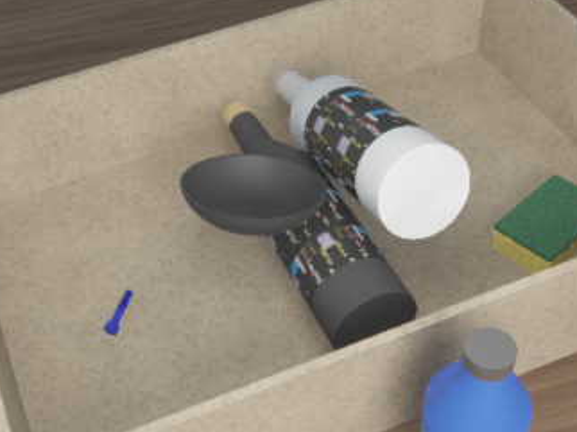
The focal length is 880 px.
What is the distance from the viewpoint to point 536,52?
918 millimetres

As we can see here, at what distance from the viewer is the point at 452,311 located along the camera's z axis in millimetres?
616

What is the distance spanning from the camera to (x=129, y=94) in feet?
2.83

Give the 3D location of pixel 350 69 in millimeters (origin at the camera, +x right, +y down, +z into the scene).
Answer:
(66, -157, 962)

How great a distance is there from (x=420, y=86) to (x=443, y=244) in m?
0.23

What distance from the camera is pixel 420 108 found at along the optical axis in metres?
0.96

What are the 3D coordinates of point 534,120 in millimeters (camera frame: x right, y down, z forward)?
(256, -98, 934)

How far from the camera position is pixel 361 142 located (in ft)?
2.25

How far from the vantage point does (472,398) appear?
51.5cm

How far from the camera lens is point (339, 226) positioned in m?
0.73

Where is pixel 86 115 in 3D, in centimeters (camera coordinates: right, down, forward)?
(-19.6, -9.7, 85.7)

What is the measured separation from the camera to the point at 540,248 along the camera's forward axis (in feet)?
2.52

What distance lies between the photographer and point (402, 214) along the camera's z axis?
66.3 centimetres
